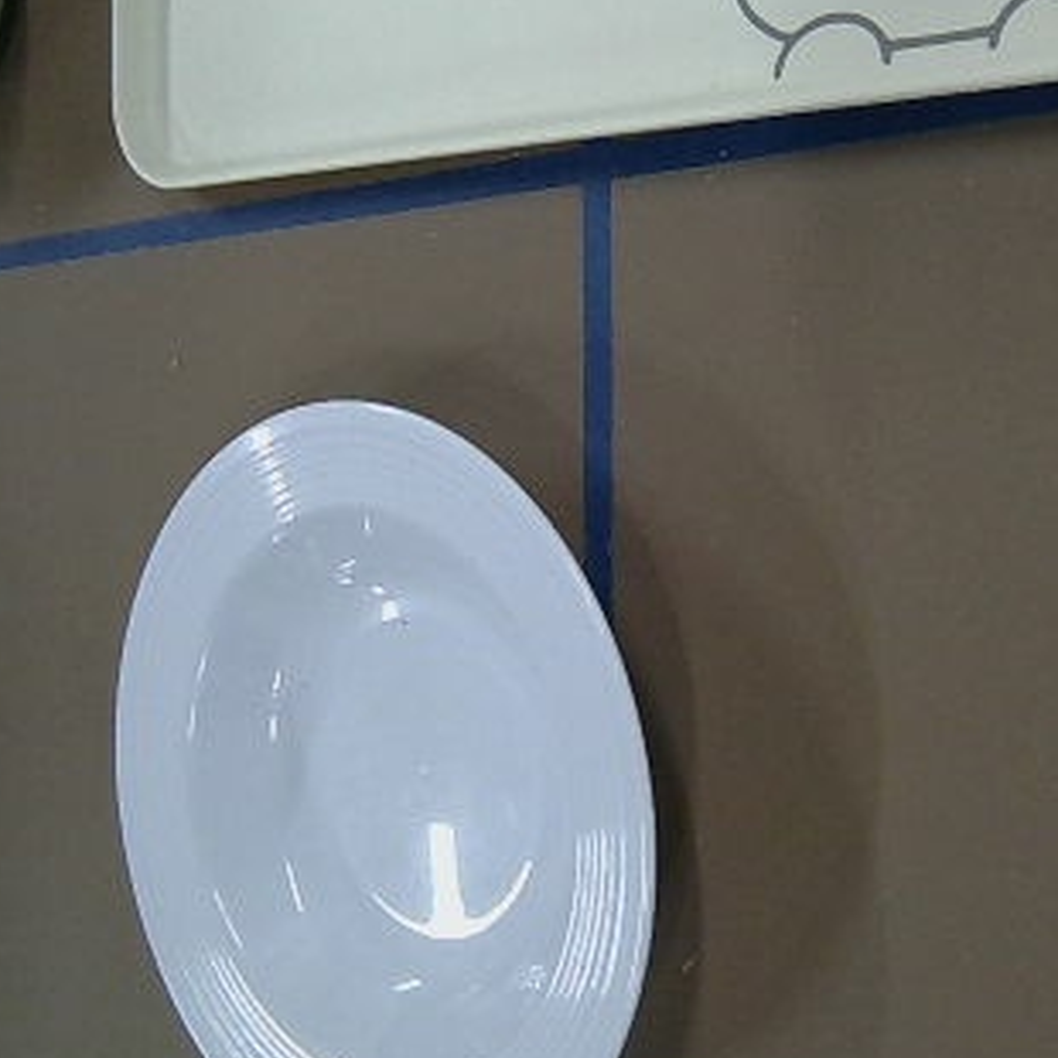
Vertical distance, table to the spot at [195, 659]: 29 mm
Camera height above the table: 325 mm
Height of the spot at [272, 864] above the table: 18 mm
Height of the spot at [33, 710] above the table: 0 mm
